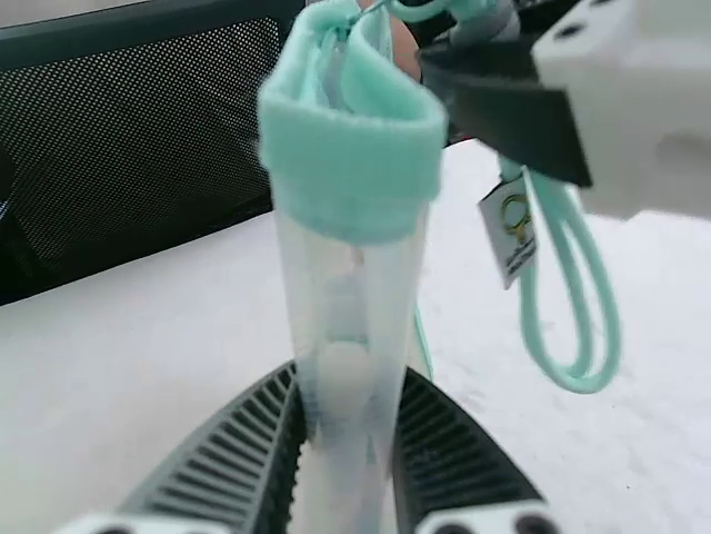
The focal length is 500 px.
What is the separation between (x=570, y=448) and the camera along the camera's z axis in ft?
0.819

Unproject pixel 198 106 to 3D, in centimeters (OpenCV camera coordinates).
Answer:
(-16.4, -16.8, 52.3)

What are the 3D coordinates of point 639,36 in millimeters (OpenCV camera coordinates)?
(44, -36, 78)

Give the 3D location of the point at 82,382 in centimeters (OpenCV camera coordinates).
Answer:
(-17.7, 7.3, 32.5)

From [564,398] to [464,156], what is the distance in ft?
0.942

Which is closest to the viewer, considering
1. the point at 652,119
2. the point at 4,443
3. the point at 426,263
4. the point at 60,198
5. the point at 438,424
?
the point at 652,119

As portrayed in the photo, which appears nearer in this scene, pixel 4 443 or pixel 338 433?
pixel 338 433

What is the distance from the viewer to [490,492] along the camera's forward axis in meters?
0.084

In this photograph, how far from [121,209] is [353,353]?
524 millimetres

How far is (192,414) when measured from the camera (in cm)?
29.4

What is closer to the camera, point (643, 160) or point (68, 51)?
point (643, 160)

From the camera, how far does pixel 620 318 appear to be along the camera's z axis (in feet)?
1.018

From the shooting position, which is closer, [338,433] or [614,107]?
[614,107]

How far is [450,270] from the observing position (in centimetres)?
36.7

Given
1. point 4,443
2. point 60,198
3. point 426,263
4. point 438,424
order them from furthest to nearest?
point 60,198 → point 426,263 → point 4,443 → point 438,424

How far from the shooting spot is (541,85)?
90 mm

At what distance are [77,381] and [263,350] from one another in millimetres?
122

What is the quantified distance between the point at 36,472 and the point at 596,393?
1.014ft

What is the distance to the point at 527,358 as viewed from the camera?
0.973 ft

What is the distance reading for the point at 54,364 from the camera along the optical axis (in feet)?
1.115

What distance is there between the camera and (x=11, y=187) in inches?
19.20

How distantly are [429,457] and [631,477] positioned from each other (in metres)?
0.191

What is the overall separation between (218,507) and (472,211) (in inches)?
14.59
